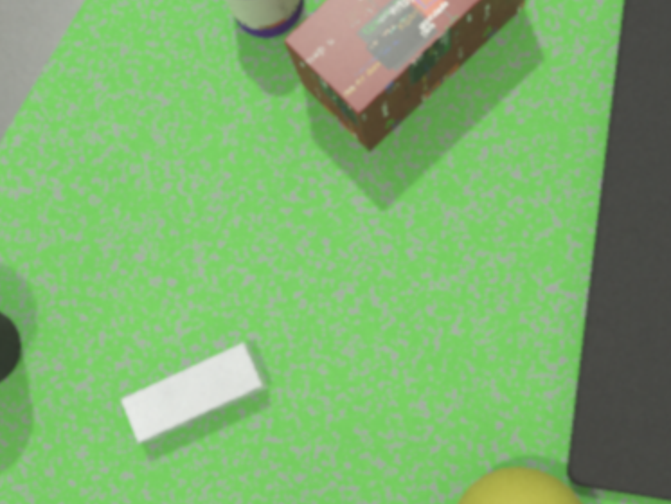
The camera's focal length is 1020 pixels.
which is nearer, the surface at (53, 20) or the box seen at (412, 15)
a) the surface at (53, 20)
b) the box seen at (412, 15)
b) the box seen at (412, 15)
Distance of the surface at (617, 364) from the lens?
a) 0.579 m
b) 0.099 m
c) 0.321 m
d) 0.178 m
a) 0.579 m
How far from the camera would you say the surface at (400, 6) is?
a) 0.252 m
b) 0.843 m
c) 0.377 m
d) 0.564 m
d) 0.564 m
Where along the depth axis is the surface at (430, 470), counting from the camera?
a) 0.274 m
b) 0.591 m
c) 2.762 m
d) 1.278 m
b) 0.591 m
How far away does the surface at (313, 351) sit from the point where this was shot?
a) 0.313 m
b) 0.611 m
b) 0.611 m
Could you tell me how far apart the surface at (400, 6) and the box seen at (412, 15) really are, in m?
0.009 m
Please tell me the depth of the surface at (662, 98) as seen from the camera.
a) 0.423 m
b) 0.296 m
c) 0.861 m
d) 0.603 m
d) 0.603 m
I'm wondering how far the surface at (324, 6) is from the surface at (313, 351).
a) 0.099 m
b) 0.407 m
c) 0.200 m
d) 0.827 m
c) 0.200 m
